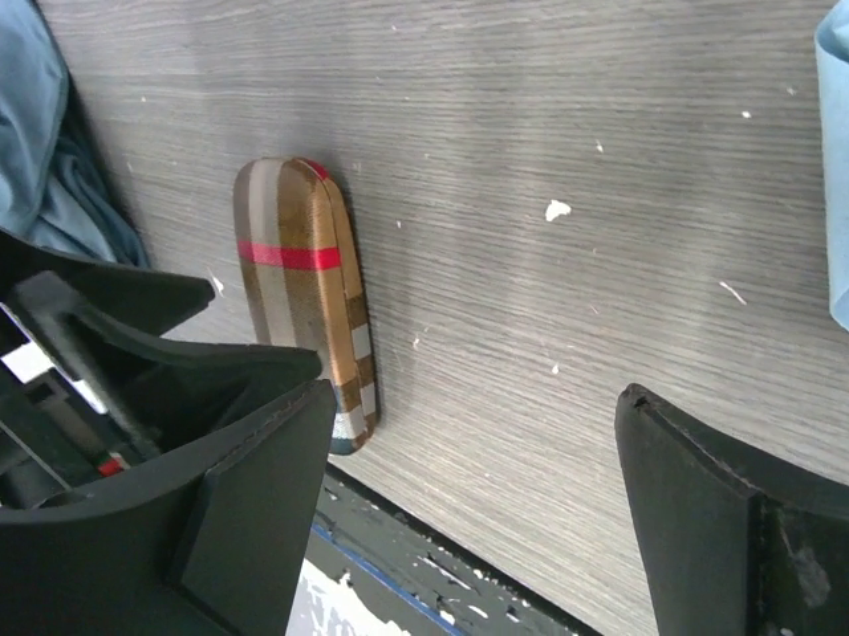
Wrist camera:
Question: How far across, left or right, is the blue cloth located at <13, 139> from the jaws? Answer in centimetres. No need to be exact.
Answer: 33 cm to the left, roughly.

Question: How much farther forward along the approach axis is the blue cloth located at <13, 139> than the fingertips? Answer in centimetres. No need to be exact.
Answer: Still 28 cm.

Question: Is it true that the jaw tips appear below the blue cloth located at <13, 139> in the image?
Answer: Yes.

